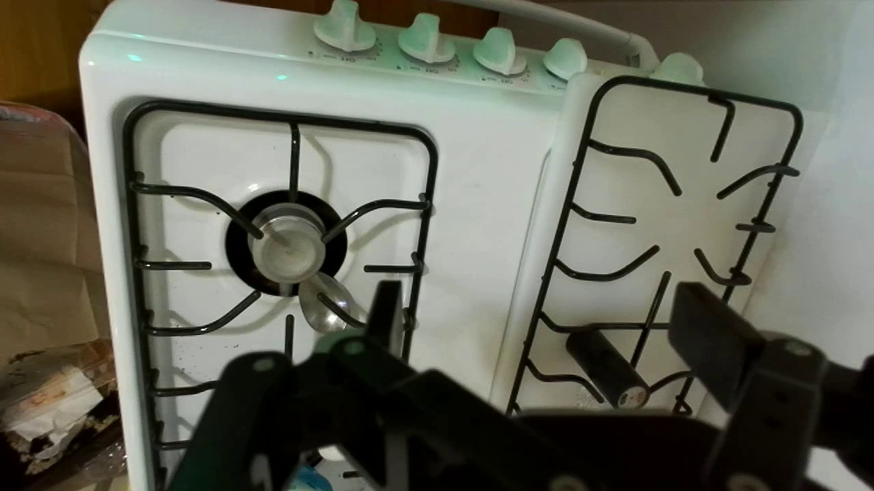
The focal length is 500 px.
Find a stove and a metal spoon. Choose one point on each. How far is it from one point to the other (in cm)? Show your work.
Stove: pixel (335, 145), depth ≈ 40.8 cm
Metal spoon: pixel (323, 292), depth ≈ 43.7 cm
Difference in the image plane ≈ 12.3 cm
Depth difference = 43.7 - 40.8 = 2.9 cm
Distance = sqrt(difference in the image plane^2 + depth difference^2) = sqrt(12.3^2 + 2.9^2) = 12.6 cm
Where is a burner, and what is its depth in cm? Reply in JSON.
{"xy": [268, 205], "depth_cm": 41.4}
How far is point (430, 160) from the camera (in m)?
0.421
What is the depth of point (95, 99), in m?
0.336
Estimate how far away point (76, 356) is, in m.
0.617
